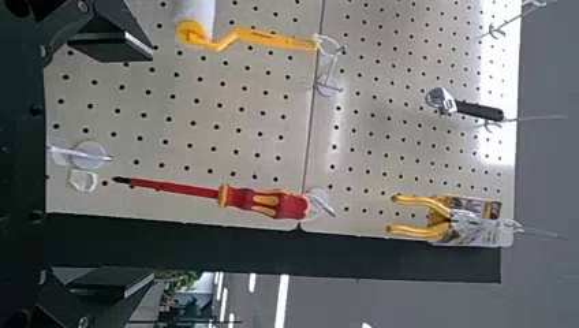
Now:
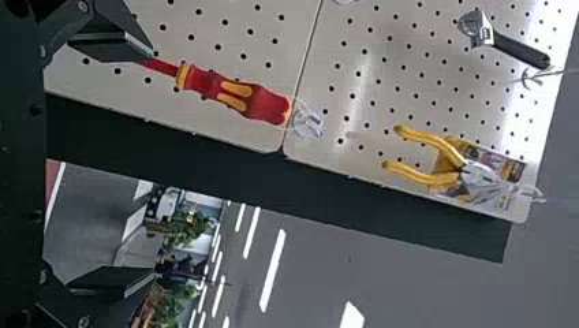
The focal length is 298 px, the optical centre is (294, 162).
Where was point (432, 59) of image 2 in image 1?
[409, 125]
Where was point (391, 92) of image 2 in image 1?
[381, 159]
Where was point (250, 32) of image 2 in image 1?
[260, 134]
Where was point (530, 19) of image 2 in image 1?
[481, 77]
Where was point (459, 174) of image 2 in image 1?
[449, 223]
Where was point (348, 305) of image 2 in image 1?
[365, 325]
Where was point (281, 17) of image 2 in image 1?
[283, 116]
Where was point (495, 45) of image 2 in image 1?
[458, 111]
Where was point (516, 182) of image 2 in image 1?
[497, 218]
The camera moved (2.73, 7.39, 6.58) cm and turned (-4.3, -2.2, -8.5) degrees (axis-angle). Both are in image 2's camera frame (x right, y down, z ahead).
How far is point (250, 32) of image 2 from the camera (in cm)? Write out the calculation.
Same point in image 1: (260, 134)
Lens distortion: small
Without the rotation = (260, 134) rotated by (4.3, 2.2, 8.5) degrees = (277, 108)
Disparity in y = 108 - 32 = 76 px
Pixels from centre = 108 - 162 = -54 px
Depth = (focal length * move down - pixels from centre * move ahead) / disparity = (298 * 7.39 - (-54) * 6.58) / 76 = (2202.22 - (-355.32)) / 76 = 2557.54 / 76 = 33.7 cm
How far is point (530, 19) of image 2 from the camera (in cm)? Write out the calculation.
Same point in image 1: (481, 77)
Lens distortion: small
Without the rotation = (481, 77) rotated by (4.3, 2.2, 8.5) degrees = (514, 81)
Disparity in y = 81 - 19 = 62 px
Pixels from centre = 81 - 162 = -81 px
Depth = (focal length * move down - pixels from centre * move ahead) / disparity = (298 * 7.39 - (-81) * 6.58) / 62 = (2202.22 - (-532.98)) / 62 = 2735.2 / 62 = 44.1 cm
